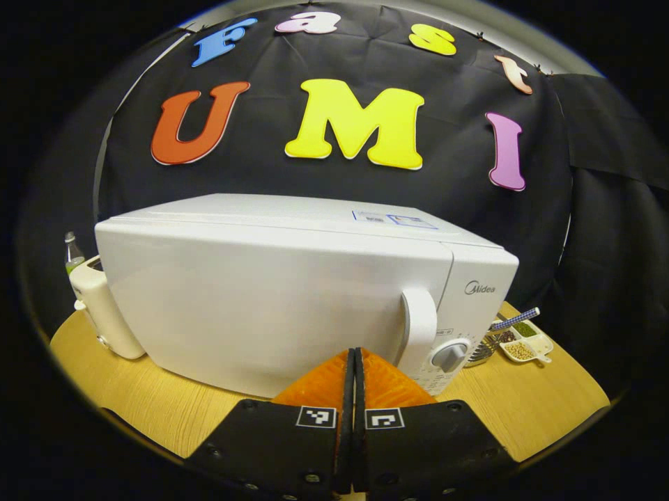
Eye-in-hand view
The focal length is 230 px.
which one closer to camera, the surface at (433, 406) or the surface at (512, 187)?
The surface at (433, 406).
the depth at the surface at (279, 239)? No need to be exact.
0.13 m.
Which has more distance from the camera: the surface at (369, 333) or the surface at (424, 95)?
The surface at (424, 95).
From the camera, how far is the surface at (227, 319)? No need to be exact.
0.15 m.
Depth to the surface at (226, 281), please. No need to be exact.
0.13 m.
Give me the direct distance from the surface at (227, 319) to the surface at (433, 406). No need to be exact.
0.15 m.
